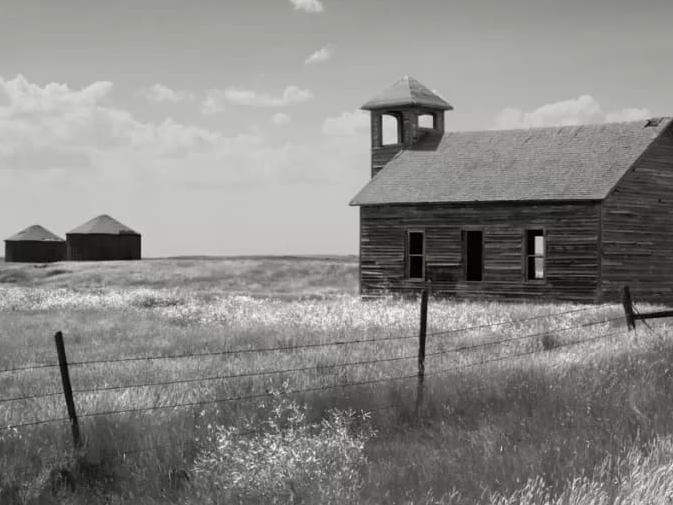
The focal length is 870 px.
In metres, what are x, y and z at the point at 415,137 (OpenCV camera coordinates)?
(3.05, -4.43, 33.74)

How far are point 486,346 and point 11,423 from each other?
8.11m

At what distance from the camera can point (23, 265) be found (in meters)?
59.6

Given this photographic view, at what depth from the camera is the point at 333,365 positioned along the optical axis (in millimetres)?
11797

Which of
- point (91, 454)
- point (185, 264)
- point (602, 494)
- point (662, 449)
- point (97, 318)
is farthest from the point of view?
point (185, 264)

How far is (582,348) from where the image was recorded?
44.0 feet

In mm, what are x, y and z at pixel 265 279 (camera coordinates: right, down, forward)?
(-3968, 1514, 48965)

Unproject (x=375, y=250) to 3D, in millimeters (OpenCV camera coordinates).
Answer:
(1390, -69, 31100)

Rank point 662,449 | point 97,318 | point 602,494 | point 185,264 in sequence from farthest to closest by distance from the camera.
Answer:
point 185,264 → point 97,318 → point 662,449 → point 602,494

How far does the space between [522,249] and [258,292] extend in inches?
569

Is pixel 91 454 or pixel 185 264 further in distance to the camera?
pixel 185 264

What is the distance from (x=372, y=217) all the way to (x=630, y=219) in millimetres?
8760

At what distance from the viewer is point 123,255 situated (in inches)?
2689

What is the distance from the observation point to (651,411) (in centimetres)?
960

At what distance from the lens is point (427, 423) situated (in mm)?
9836

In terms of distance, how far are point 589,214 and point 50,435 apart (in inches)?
813

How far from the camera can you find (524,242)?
28.0 metres

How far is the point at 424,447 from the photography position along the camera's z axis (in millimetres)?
8323

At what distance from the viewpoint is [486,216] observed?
93.9 ft

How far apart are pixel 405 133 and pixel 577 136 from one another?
22.2 feet

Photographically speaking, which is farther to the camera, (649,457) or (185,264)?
(185,264)

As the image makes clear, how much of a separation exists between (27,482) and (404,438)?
3783 millimetres

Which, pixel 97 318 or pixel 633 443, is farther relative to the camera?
pixel 97 318
